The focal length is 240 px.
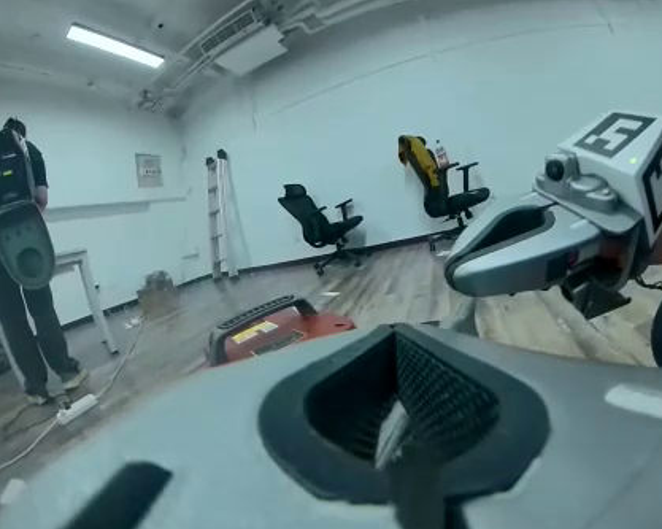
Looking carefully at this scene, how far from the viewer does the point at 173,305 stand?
308.2cm

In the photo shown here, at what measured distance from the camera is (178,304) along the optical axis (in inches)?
122.86

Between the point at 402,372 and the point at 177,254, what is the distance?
5205 mm

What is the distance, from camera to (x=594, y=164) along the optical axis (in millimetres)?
94

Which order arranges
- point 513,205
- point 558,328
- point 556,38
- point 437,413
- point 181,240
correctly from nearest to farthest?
point 437,413 < point 513,205 < point 558,328 < point 556,38 < point 181,240

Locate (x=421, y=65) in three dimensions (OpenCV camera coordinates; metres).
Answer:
(0.972, -2.301, 2.053)

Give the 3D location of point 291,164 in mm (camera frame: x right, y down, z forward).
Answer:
(-592, -1362, 3189)

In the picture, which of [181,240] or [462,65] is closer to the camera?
[462,65]

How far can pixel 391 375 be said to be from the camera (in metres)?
0.109

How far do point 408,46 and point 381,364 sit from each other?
3.359 metres

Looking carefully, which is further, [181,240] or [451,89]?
[181,240]

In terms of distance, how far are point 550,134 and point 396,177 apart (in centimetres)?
187.6

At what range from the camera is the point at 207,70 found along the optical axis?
319.0 cm

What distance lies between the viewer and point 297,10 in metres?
2.152

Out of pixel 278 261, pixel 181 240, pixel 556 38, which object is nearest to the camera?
pixel 556 38

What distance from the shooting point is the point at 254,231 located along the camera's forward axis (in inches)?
148.75

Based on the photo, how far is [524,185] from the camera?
1954mm

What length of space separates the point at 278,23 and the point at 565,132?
3.984 metres

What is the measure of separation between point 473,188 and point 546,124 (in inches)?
45.42

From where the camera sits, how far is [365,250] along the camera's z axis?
293.4cm

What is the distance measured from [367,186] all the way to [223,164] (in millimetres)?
2578

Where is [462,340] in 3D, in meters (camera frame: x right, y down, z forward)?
(0.053, 0.034, 0.092)

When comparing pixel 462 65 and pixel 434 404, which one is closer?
pixel 434 404
